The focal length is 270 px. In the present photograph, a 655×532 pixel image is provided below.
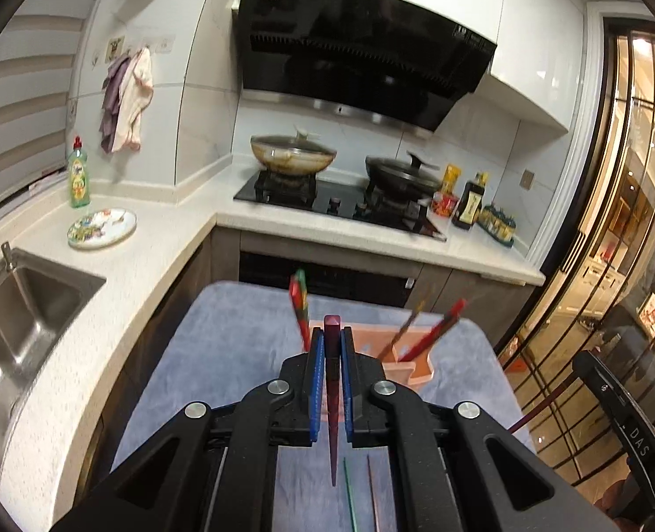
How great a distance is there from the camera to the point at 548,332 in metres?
1.833

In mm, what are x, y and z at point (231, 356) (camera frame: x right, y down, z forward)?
(-164, 154, 425)

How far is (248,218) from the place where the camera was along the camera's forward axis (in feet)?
2.429

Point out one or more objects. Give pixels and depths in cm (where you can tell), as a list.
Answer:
- grey-clothed counter (226,353): 42.8 cm
- pink holder (402,368): 29.8 cm
- dark red chopstick (332,401)

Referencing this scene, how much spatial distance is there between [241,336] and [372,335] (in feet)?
0.812

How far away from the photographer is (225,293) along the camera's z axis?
21.81 inches

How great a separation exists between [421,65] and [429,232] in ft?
2.056

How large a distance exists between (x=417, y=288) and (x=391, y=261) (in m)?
0.164

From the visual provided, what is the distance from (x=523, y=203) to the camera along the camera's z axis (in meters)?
1.084

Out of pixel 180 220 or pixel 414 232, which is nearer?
pixel 180 220

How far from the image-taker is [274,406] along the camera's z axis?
0.072 m

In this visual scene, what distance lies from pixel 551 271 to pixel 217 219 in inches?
53.86

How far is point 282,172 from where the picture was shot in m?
0.884

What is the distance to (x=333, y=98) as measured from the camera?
0.995 metres

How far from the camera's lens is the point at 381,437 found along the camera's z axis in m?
0.066

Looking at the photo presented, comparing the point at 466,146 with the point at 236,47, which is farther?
the point at 466,146

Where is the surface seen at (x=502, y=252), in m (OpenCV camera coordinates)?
(0.773, -0.059, 1.016)

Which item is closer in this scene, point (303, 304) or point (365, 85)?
point (303, 304)
